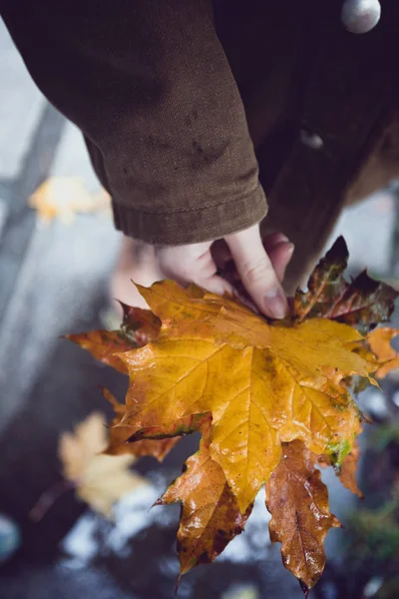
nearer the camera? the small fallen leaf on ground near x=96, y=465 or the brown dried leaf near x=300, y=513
That's the brown dried leaf.
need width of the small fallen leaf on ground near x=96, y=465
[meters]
0.117 m or so.
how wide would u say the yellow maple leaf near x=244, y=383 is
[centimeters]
Looks like 17.4 cm.
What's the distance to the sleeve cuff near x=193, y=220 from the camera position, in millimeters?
Close to 522 mm.
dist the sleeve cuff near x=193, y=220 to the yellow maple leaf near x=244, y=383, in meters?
The distance is about 0.138 m.
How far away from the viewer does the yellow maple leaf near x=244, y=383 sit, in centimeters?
Roughly 47.3 cm from the viewpoint.
